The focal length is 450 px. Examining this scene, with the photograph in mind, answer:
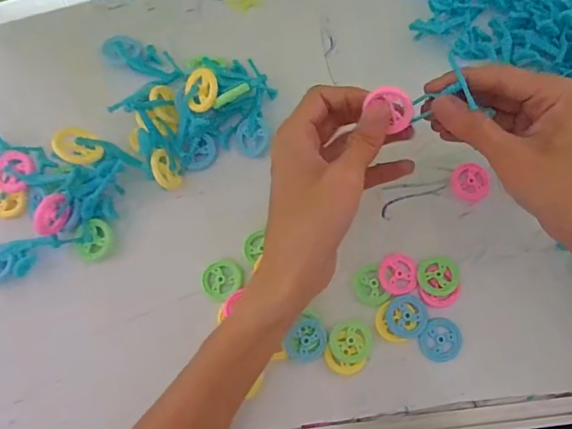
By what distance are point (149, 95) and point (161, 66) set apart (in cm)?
4.1

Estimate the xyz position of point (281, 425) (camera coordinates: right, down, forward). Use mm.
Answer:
(-1, 148, 314)

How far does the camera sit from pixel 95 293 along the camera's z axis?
37.9 cm

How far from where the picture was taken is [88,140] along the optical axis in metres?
0.337

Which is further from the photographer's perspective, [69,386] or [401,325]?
[69,386]

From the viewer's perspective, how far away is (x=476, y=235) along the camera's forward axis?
323 mm

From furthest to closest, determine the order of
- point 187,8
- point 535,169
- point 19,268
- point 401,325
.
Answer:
point 187,8
point 19,268
point 401,325
point 535,169

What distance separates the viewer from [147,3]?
408mm

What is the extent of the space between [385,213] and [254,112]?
0.127 metres

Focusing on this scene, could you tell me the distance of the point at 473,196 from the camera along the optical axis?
1.058 feet

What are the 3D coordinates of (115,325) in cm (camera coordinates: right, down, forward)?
(-13.2, 9.0, 38.7)

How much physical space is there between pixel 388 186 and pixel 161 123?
0.174 meters

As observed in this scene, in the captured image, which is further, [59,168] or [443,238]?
[59,168]

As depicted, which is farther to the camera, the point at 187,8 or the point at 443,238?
the point at 187,8

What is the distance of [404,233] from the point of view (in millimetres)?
334

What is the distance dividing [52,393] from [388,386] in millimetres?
241

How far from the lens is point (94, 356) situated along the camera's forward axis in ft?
1.218

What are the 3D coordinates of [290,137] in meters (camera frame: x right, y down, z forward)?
(0.005, -0.044, 0.264)

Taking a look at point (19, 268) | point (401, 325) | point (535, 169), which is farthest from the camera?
point (19, 268)

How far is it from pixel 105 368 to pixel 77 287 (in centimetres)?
6.7

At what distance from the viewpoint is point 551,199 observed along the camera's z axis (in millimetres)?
225

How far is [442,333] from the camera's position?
0.302 metres

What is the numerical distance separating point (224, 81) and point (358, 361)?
0.747 ft
